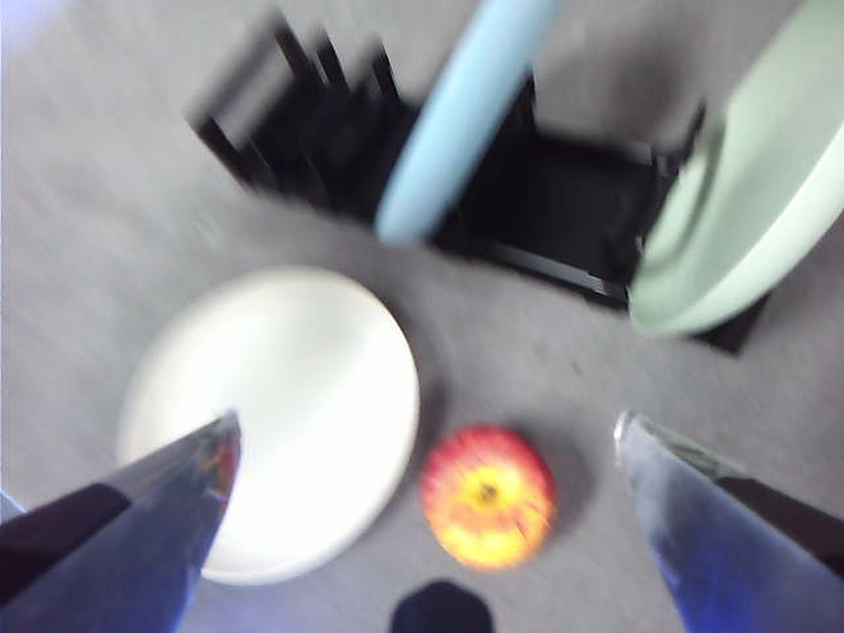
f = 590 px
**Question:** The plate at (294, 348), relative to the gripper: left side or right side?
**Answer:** From what I can see, left.

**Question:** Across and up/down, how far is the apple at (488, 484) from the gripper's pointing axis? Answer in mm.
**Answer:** The gripper should go 28 mm right and 111 mm down.

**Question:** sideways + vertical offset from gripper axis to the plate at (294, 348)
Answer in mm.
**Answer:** The sideways and vertical offset from the gripper's axis to the plate at (294, 348) is 96 mm left and 100 mm down.

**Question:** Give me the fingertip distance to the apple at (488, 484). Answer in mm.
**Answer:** Something like 171 mm.

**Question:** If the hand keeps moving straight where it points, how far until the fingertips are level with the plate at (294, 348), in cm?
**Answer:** 26.4 cm from the fingertips.

